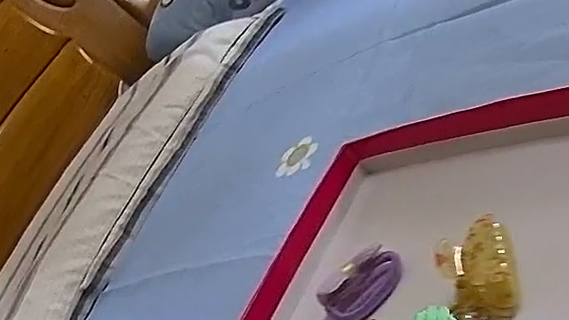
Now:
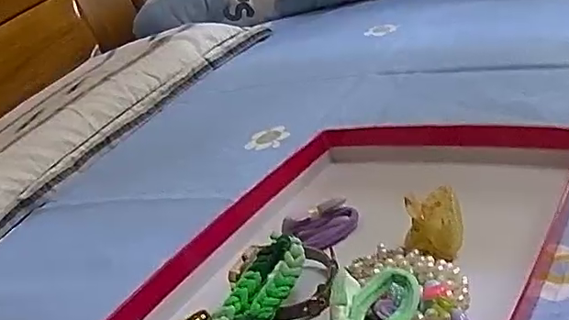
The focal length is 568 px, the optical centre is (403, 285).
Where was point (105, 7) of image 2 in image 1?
[115, 41]
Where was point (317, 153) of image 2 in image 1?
[346, 175]
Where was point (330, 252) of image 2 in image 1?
out of view
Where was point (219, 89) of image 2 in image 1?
[242, 105]
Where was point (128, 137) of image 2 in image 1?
[168, 183]
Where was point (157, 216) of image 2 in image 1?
[204, 290]
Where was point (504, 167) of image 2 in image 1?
[556, 145]
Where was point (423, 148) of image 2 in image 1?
[458, 139]
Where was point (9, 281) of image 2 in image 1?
out of view
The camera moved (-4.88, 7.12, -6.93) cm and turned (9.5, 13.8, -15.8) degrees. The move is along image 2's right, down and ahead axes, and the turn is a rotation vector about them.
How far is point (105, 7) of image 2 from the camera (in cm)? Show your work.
Match in image 1: (115, 41)
Lens distortion: too large to triangulate
Depth by eye ≈ 100.0 cm
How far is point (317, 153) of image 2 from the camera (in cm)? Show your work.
Match in image 1: (346, 175)
Lens distortion: small
Corrected for the turn = (346, 175) rotated by (-9.5, -13.8, 15.8) degrees = (227, 236)
Parallax in x = 227 - 317 = -90 px
Pixels from centre = 227 - 403 = -176 px
Depth = (focal length * move right - pixels from centre * move ahead) / parallax = (568 * (-4.88) - (-176) * (-6.93)) / (-90) = (-2771.84 - 1219.68) / (-90) = -3991.52 / (-90) = 44.4 cm
